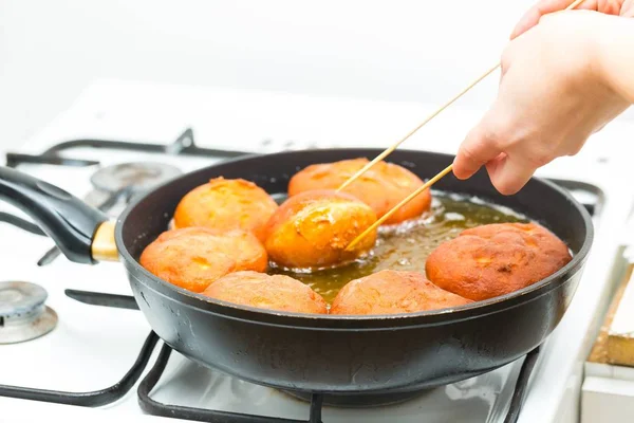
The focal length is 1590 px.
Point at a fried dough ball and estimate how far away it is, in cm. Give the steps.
Location: (496, 259)
Opposite edges: (426, 271), (566, 247)
Span in the image = sqrt((566 - 426)**2 + (271 - 247)**2) = 142 px
Actual span ~ 8.5 cm
Depth = focal length * actual span / span in the image = 1590 * 8.5 / 142 = 95.2 cm
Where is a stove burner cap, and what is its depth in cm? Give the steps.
Location: (133, 177)
Opposite edges: (90, 180), (180, 171)
Span in the image = sqrt((180 - 90)**2 + (180 - 171)**2) = 90 px
Actual span ~ 6.9 cm
Depth = focal length * actual span / span in the image = 1590 * 6.9 / 90 = 121.9 cm
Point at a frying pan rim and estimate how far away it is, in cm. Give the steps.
Location: (352, 317)
Opposite edges: (119, 250), (580, 267)
Span in the image = sqrt((580 - 119)**2 + (267 - 250)**2) = 461 px
Actual span ~ 25.5 cm
Depth = focal length * actual span / span in the image = 1590 * 25.5 / 461 = 88.0 cm
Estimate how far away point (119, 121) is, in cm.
137.8
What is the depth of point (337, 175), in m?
1.09
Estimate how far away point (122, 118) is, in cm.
138.3
